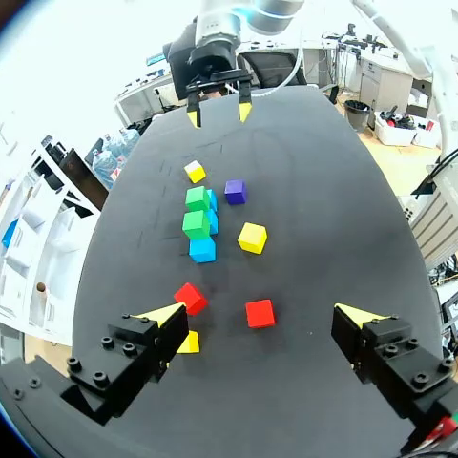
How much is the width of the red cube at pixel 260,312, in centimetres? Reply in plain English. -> A grasp on the red cube at pixel 260,312 requires a jaw opening of about 3.1 cm.
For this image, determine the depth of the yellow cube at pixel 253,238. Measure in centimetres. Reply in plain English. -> The depth of the yellow cube at pixel 253,238 is 27.7 cm.
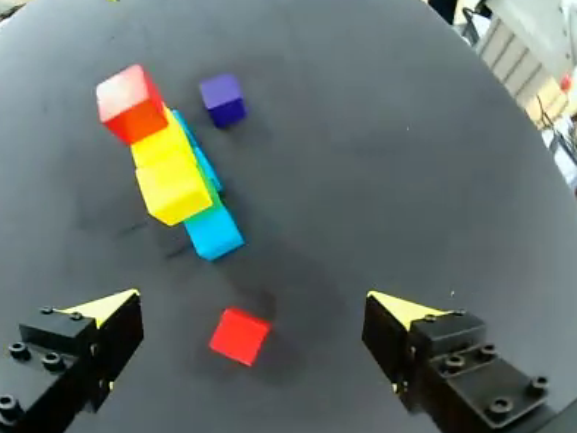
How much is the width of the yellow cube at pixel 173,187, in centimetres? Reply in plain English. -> A grasp on the yellow cube at pixel 173,187 requires a jaw opening of about 3.4 cm.
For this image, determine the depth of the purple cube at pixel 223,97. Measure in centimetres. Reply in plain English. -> The depth of the purple cube at pixel 223,97 is 25.1 cm.
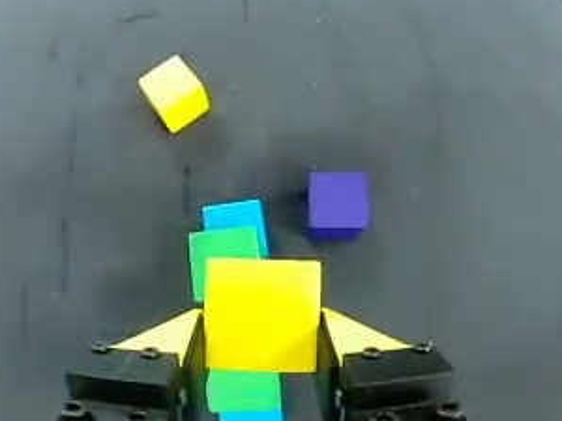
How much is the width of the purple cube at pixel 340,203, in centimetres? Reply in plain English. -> A grasp on the purple cube at pixel 340,203 requires a jaw opening of about 3.1 cm.
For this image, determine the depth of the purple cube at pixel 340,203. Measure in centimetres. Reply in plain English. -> The depth of the purple cube at pixel 340,203 is 20.0 cm.
